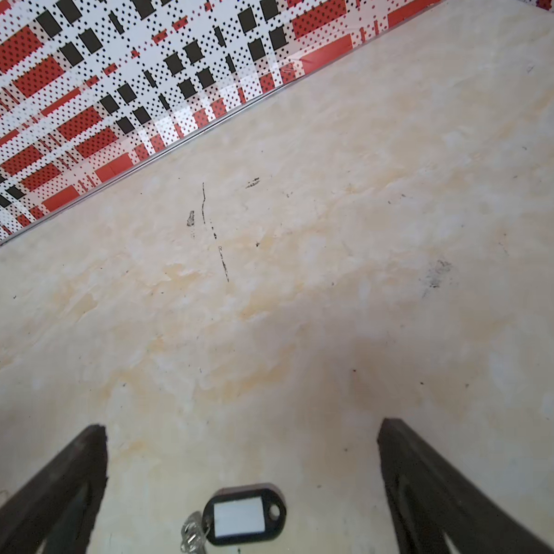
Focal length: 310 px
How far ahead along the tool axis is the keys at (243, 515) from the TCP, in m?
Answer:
0.035 metres
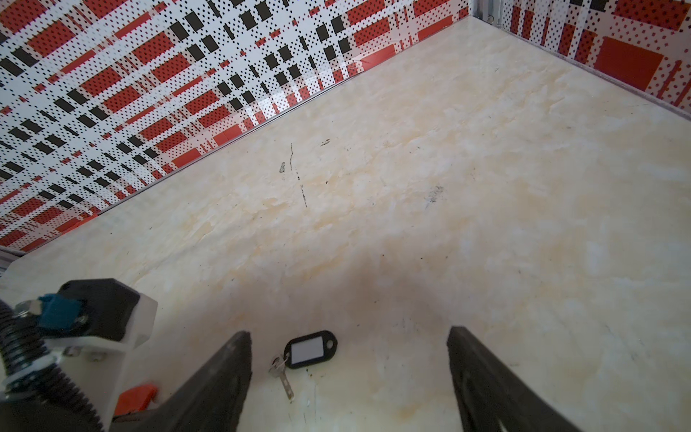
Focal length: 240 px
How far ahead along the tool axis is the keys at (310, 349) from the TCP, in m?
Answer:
0.073 metres
